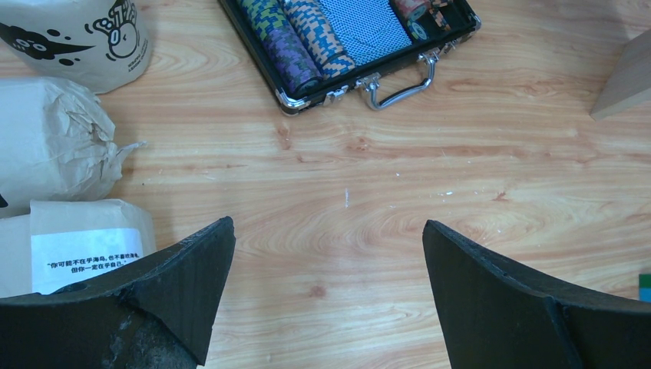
[request] Give me the range from the camera to point (544, 88).
[reply] Maybe 19.4 inches.
[request] Depth estimate for point (84, 200), please.
[reply] The depth is 10.0 inches.
[request] distance point (402, 188) and point (216, 302)
[reply] The distance is about 11.7 inches.
[request] Which object has the greater depth, point (496, 186) or point (216, 302)?
[reply] Point (496, 186), I'd say.
[request] Distance of point (198, 260) from the lens?
[reply] The depth is 4.2 inches.
[request] Of the two, point (152, 161) and point (402, 188), which is closest to the camera?
[reply] Point (152, 161).
